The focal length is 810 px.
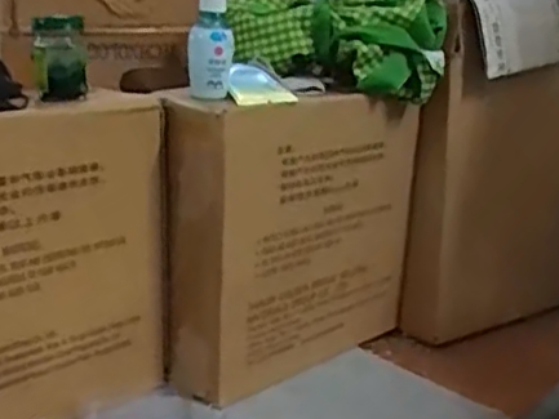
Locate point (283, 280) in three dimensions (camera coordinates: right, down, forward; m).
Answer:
(0.004, 0.067, 0.761)

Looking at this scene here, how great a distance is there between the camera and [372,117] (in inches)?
32.04

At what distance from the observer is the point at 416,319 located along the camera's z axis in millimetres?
914

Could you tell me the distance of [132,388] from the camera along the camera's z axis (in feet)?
2.38

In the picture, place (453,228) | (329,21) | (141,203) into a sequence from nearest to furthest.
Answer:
1. (141,203)
2. (329,21)
3. (453,228)

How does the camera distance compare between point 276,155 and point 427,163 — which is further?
point 427,163

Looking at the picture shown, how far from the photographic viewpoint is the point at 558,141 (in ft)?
3.38

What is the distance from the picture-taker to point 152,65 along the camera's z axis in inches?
36.03

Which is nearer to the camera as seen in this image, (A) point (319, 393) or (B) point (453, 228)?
(A) point (319, 393)

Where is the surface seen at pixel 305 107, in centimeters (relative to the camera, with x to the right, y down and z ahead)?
(2.3, -9.2, 73.0)

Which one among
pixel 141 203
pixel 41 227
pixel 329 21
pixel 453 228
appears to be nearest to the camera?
pixel 41 227

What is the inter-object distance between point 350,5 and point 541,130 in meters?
0.33

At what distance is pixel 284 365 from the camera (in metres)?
0.79

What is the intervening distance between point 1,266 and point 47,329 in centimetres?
7.6

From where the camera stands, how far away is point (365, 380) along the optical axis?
75.1cm

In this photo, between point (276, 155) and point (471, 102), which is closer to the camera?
point (276, 155)

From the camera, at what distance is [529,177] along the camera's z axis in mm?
968

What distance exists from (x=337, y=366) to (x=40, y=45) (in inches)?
15.96

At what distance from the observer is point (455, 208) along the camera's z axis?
0.89 meters

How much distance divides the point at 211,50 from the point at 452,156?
1.002 ft

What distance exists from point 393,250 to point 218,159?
0.29 m

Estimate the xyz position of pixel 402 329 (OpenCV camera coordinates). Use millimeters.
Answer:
(141, 138, 927)

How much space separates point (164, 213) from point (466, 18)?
373mm
